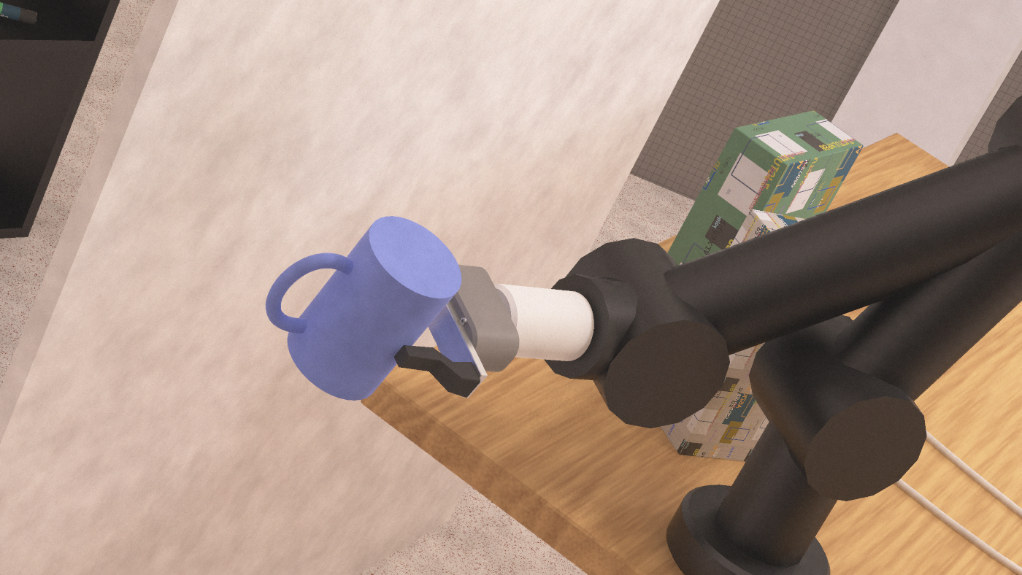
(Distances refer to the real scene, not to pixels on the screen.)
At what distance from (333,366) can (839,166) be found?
2.351 feet

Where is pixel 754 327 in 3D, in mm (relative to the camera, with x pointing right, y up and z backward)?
(173, -28, -1649)

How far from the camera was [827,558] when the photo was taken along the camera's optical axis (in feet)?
6.057

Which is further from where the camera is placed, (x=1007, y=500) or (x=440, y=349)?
(x=1007, y=500)

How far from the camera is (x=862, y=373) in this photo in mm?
1659

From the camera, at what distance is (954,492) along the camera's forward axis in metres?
2.040

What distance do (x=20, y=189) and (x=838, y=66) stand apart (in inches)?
67.75

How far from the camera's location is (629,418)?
1660mm

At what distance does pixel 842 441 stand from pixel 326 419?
1.045m

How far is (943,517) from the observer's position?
1980 millimetres

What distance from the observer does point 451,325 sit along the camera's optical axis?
1543mm

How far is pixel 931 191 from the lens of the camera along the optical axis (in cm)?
163.1

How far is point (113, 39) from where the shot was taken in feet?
13.329

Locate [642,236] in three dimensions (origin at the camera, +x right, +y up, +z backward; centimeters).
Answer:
(24.3, 9.5, -431.3)

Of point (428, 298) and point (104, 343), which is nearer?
point (428, 298)

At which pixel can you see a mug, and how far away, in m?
(366, 306), 1.478 m

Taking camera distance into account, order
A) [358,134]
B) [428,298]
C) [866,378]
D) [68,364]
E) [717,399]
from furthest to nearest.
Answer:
[358,134], [68,364], [717,399], [866,378], [428,298]

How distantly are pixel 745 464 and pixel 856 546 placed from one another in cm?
20.1
